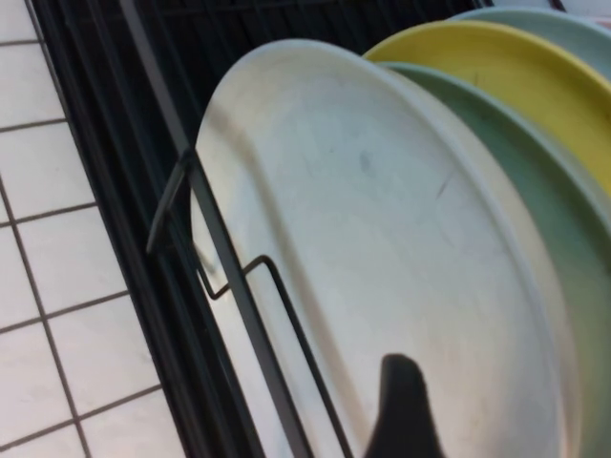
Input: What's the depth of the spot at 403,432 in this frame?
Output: 8.4 cm from the camera.
